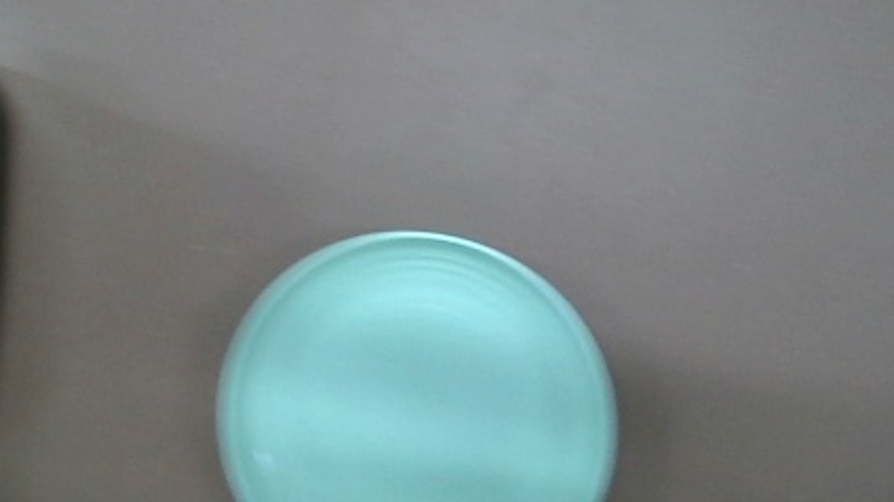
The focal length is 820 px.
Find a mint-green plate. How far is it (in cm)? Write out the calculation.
Pixel: (418, 412)
Endpoints: (220, 423), (614, 423)
Apparent span = 614 - 220 = 394 px
Actual span ≈ 20.3 cm
Depth = focal length × actual span / apparent span = 820 × 20.3 / 394 = 42.2 cm
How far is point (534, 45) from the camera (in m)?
0.42
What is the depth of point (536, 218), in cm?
42.4
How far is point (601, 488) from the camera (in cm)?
40.9
